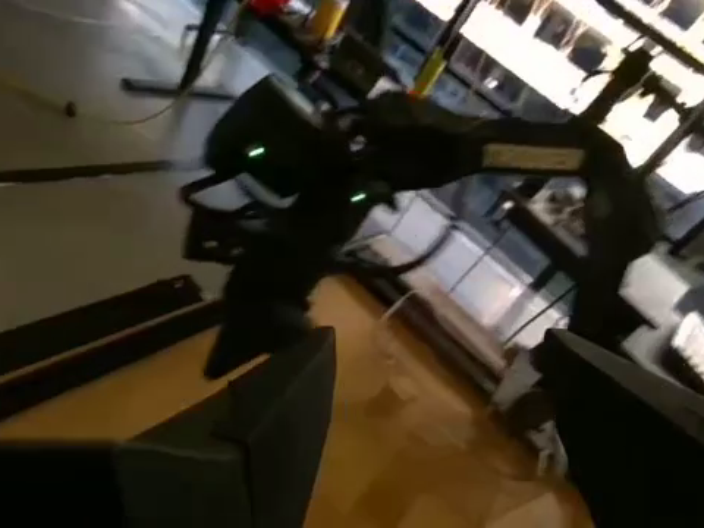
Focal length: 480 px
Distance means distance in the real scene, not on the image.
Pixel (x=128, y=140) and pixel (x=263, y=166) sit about two hundred thirty-one centimetres from each other.
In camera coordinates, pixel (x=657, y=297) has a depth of one hundred five centimetres.
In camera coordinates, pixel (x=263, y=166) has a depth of thirty-four centimetres.
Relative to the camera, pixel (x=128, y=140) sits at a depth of two hundred thirty-five centimetres.
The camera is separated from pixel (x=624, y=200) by forty-two centimetres.
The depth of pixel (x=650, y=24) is two hundred sixty-five centimetres.
